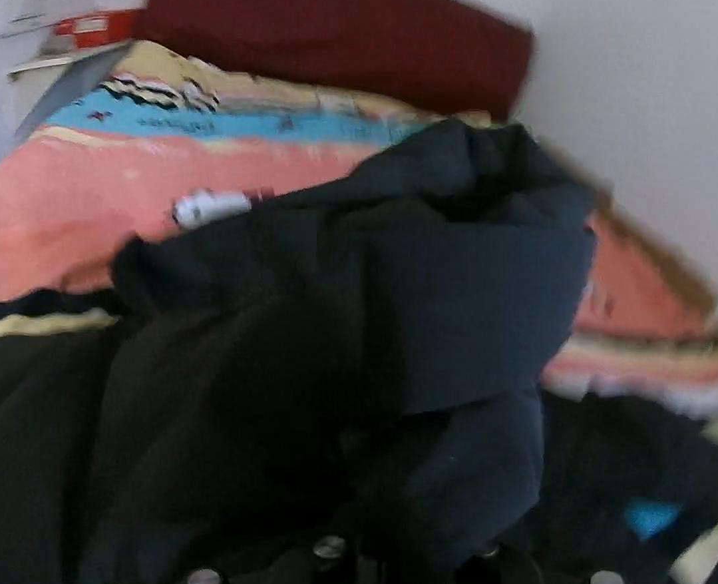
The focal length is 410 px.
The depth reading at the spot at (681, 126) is 77.0 centimeters.
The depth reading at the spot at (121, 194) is 51.5 centimeters.
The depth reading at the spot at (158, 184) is 55.6 centimeters.
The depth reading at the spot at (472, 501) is 7.5 centimeters.
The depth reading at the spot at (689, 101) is 73.4 centimeters.
